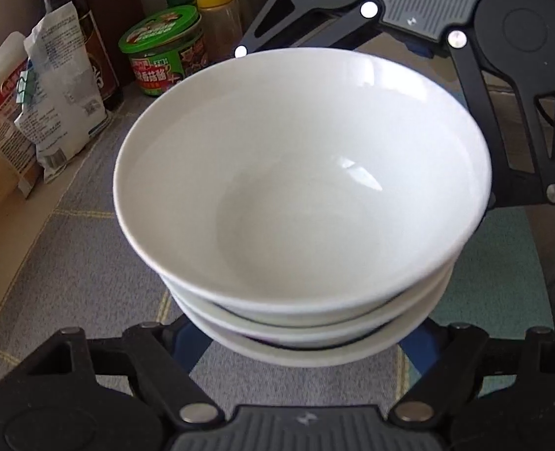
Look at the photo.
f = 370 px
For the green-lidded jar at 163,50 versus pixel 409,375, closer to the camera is pixel 409,375.
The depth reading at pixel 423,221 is 4 inches.
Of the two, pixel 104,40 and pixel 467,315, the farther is pixel 104,40.
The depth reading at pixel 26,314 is 10 inches.
